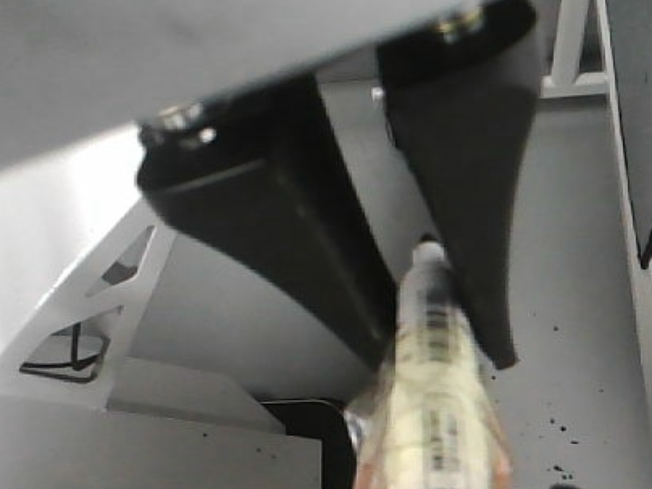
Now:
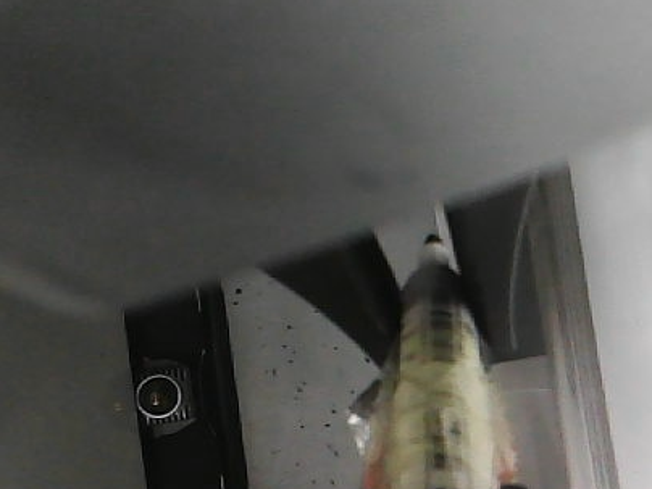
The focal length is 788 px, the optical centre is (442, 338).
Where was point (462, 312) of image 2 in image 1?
moved
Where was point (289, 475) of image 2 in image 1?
out of view
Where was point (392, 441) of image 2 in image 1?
moved
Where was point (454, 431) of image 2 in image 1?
moved
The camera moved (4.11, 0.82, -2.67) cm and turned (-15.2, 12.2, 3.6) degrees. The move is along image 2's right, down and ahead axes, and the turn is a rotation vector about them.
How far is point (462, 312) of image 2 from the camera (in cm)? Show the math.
In image 1: it moved, so can't triangulate
Depth by eye ≈ 14.4 cm
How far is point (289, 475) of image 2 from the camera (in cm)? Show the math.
In image 1: out of view, so can't triangulate
Depth by eye ≈ 110.9 cm
